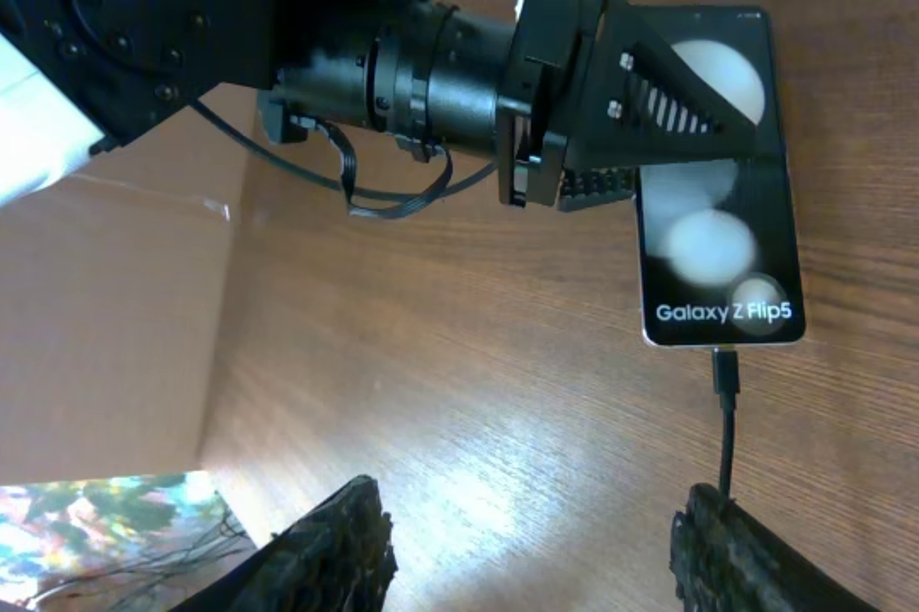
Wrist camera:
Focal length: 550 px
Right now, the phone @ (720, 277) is 15.8 cm from the gripper tips.
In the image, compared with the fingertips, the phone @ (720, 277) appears higher.
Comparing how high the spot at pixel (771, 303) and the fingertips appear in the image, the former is higher.
